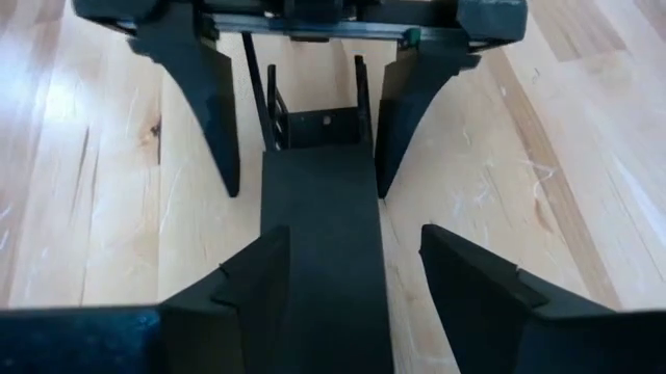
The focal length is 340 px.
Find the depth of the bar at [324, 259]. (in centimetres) The bar at [324, 259] is at a depth of 13.3 cm.
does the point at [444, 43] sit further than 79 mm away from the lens yes
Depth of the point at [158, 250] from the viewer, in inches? Along the camera's viewing axis, the point at [158, 250] is 7.6 in out.
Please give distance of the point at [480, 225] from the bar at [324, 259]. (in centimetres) Taking depth into account, the point at [480, 225] and the bar at [324, 259] are 9.7 cm apart.
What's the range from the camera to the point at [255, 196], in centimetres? The distance between the lens and the point at [255, 196] is 20.1 cm.
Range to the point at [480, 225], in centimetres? Along the camera's viewing axis, the point at [480, 225] is 18.2 cm out.
